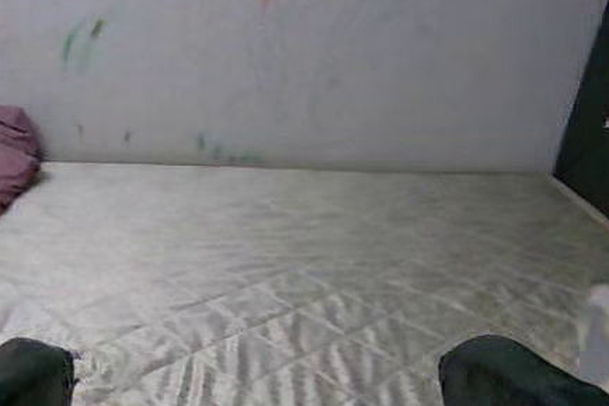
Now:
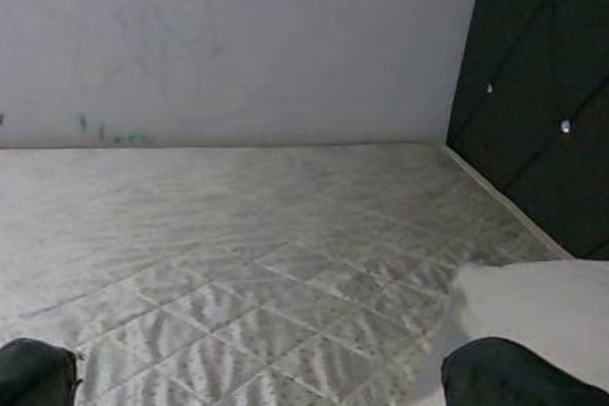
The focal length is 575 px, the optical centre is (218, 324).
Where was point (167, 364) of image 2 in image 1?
[311, 359]
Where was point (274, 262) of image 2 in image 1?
[396, 276]
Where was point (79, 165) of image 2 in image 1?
[199, 180]
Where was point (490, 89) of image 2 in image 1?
[608, 124]
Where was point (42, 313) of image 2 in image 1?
[189, 308]
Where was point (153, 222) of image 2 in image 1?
[277, 235]
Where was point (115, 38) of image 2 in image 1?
[241, 67]
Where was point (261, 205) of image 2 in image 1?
[377, 225]
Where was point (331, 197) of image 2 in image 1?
[443, 221]
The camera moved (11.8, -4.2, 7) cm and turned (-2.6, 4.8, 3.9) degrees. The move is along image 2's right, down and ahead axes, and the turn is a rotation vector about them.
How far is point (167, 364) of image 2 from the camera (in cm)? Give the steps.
In image 1: (311, 359)
Lens distortion: small
Corrected for the turn = (311, 359) rotated by (2.6, -4.8, -3.9) degrees = (263, 328)
Parallax in x = 263 - 167 = 96 px
Pixels from centre = 263 - 218 = 45 px
Depth = (focal length * move right - pixels from centre * move ahead) / parallax = (575 * 11.8 - 45 * 7) / 96 = (6785 - 315) / 96 = 6470 / 96 = 67.4 cm
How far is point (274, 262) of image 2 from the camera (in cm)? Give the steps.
In image 1: (396, 276)
Lens distortion: small
Corrected for the turn = (396, 276) rotated by (2.6, -4.8, -3.9) degrees = (341, 241)
Parallax in x = 341 - 274 = 67 px
Pixels from centre = 341 - 218 = 123 px
Depth = (focal length * move right - pixels from centre * move ahead) / parallax = (575 * 11.8 - 123 * 7) / 67 = (6785 - 861) / 67 = 5924 / 67 = 88.4 cm
